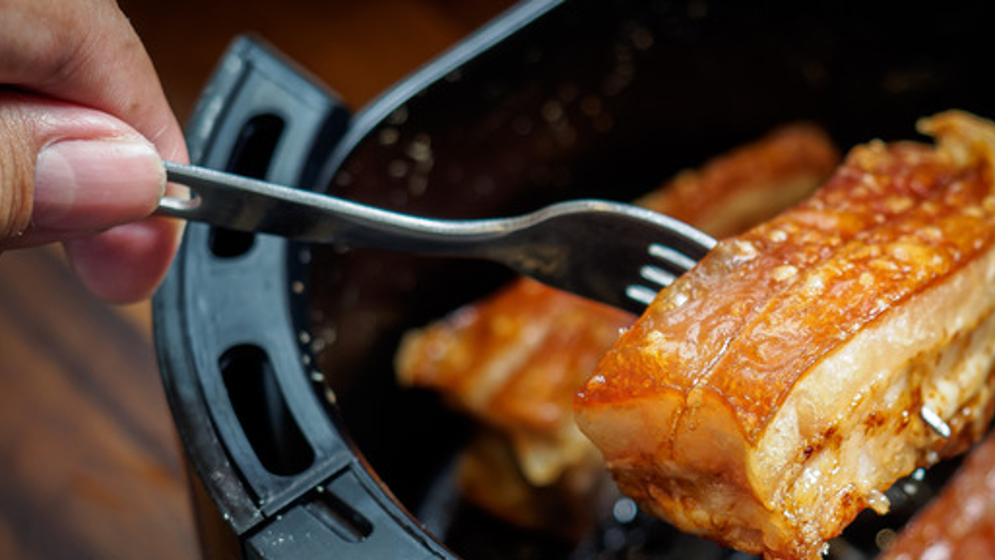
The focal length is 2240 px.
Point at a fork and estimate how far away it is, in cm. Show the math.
Position in the image: (520, 241)
Endpoints: (163, 198), (695, 264)
Size in pixels = sqrt((695 - 163)^2 + (264 - 198)^2) = 536 px
Physical size: about 6.9 cm
Depth = focal length * physical size / size in pixels = 2240 * 6.9 / 536 = 28.8 cm
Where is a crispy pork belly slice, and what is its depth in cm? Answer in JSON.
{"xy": [833, 345], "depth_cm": 27.0}
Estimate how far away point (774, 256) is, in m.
0.283
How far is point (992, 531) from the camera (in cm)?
34.3
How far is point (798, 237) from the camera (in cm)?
28.8
